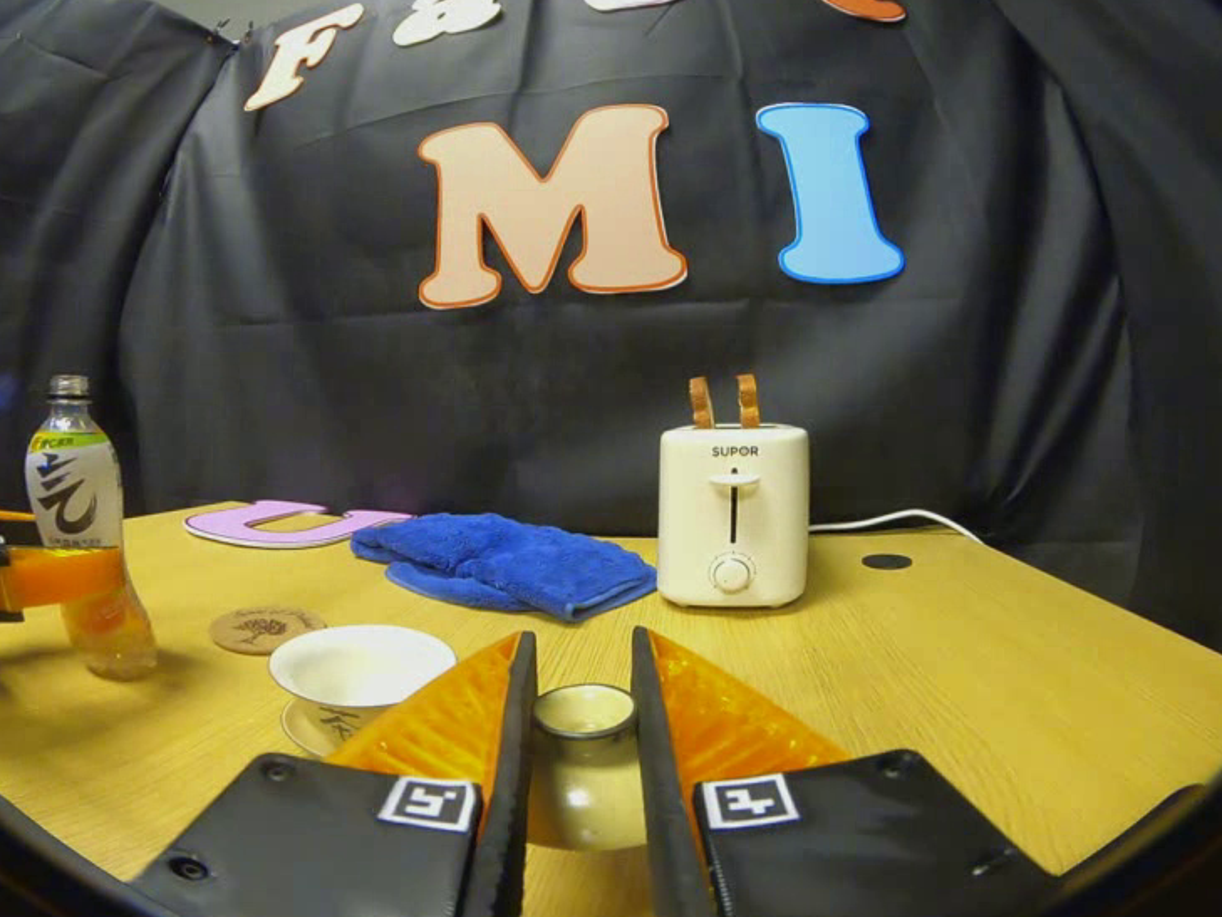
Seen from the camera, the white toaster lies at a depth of 0.417 m.
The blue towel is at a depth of 0.510 m.
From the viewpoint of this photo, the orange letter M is 0.688 m away.
